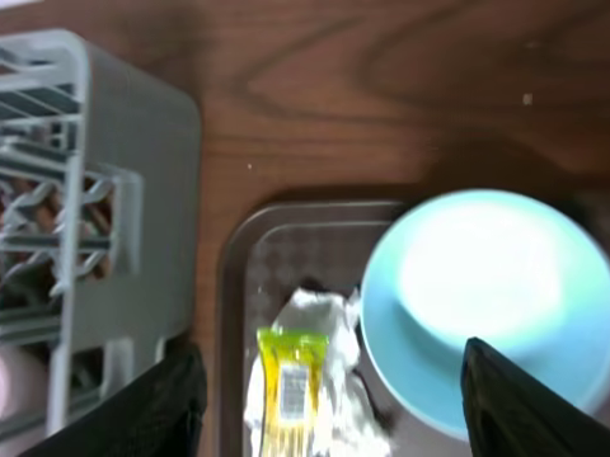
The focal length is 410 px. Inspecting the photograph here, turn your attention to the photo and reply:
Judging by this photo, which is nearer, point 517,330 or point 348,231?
point 517,330

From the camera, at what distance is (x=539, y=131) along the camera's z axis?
9.35 inches

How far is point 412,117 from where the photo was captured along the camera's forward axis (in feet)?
0.857

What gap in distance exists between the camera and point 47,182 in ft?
1.115

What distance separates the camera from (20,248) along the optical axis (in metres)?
0.329

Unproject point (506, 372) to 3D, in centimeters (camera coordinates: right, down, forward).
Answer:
(3.7, 2.7, 7.4)

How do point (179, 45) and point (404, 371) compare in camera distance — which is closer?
point (404, 371)

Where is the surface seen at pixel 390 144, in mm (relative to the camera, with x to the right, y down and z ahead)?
(56, -55, 264)

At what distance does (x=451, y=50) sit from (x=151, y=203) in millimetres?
213

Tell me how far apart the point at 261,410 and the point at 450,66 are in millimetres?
251

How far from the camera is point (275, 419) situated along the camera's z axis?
23.8cm

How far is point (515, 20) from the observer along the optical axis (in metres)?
0.247

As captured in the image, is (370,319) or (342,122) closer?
(370,319)

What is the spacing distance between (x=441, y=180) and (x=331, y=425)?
16.2 centimetres

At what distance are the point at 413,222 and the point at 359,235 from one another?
0.176 feet

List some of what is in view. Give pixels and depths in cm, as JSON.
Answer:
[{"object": "wrapper", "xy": [291, 389], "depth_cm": 23.5}, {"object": "blue bowl", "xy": [496, 298], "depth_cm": 22.4}]

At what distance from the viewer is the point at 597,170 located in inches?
8.91

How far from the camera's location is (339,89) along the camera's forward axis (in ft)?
0.913
